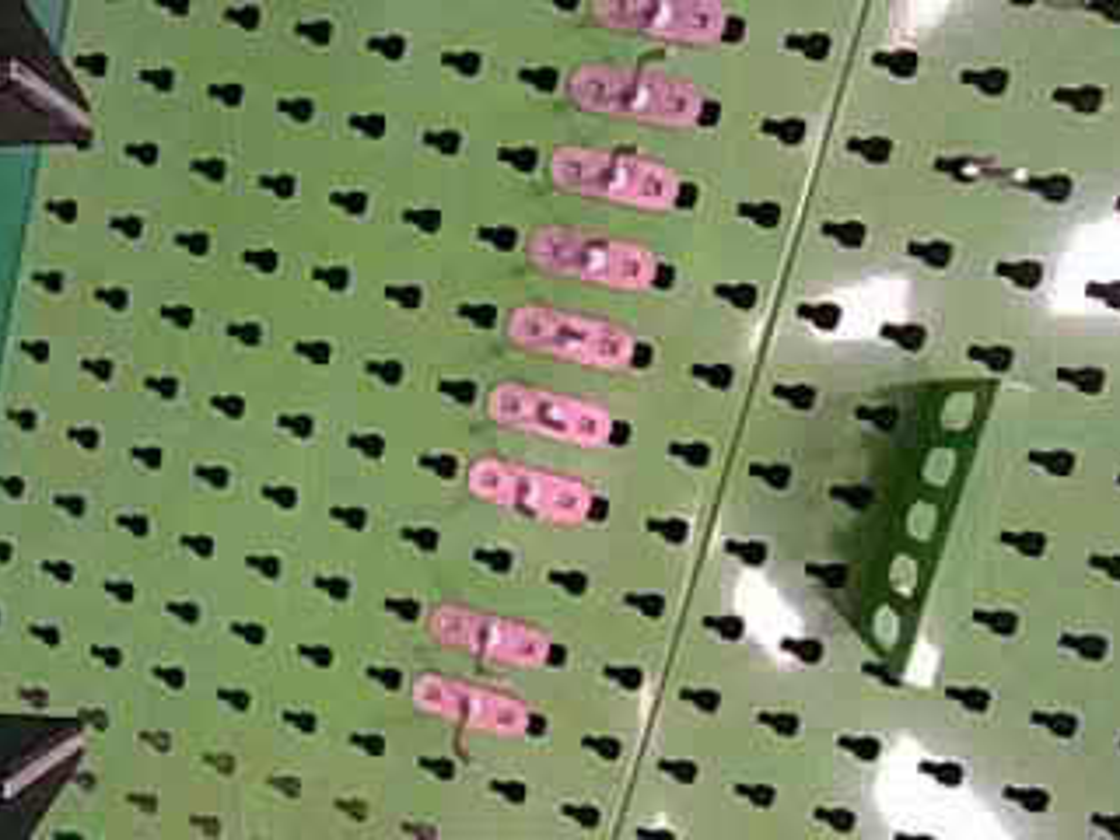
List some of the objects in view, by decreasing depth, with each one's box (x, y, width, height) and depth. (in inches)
- pink pegboard hook: [413, 672, 119, 91], 20.4 in
- pink pegboard hook: [430, 606, 123, 66], 20.2 in
- pink pegboard hook: [469, 458, 140, 67], 19.9 in
- pink pegboard hook: [486, 382, 130, 66], 19.7 in
- pink pegboard hook: [508, 308, 146, 63], 19.4 in
- pink pegboard hook: [528, 228, 134, 62], 19.4 in
- small metal hook: [581, 238, 28, 35], 19.3 in
- pink pegboard hook: [550, 144, 132, 66], 19.0 in
- small metal hook: [606, 144, 34, 48], 19.0 in
- pink pegboard hook: [567, 49, 140, 81], 18.8 in

